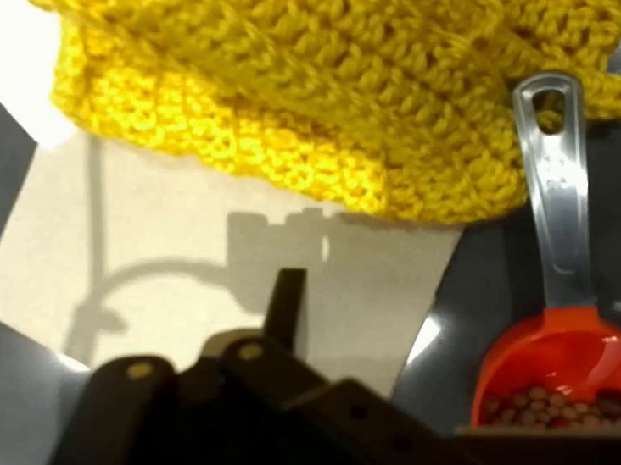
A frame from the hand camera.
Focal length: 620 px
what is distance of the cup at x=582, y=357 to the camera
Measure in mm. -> 197mm
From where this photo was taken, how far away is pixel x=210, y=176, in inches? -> 9.1in
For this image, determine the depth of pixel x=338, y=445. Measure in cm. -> 8.4cm
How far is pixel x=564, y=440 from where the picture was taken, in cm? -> 9.3cm
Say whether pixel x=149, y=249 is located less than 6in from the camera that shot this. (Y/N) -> N
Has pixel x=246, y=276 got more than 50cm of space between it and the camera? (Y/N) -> N
